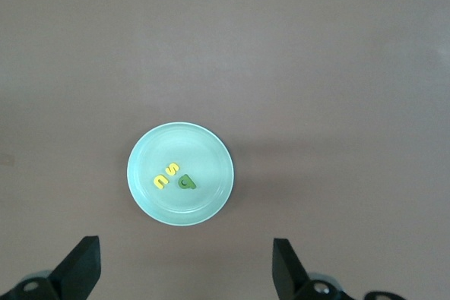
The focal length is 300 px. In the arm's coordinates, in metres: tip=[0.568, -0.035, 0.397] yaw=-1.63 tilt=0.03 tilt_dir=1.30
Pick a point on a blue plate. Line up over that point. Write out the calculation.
Blue plate: pixel (180, 167)
Going straight down, the gripper lands at: (208, 147)
Offset right in the picture ≈ -0.054 m
Offset up in the picture ≈ -0.038 m
Picture right, in the arm's axes = (cos(yaw), sin(yaw)) = (cos(-1.63), sin(-1.63)) = (-0.059, -0.998)
Picture up, in the arm's axes = (-sin(yaw), cos(yaw)) = (0.998, -0.059)
Move = offset right × picture right + offset up × picture up = -0.054 × (-0.059, -0.998) + (-0.038) × (0.998, -0.059) = (-0.035, 0.056) m
Goal = tip + move = (0.568, -0.035) + (-0.035, 0.056) = (0.533, 0.021) m
Length of the move = √((-0.035)² + 0.056²) = 0.066 m
Already lined up (within 0.02 m)? 0.066 ≥ 0.02, so no
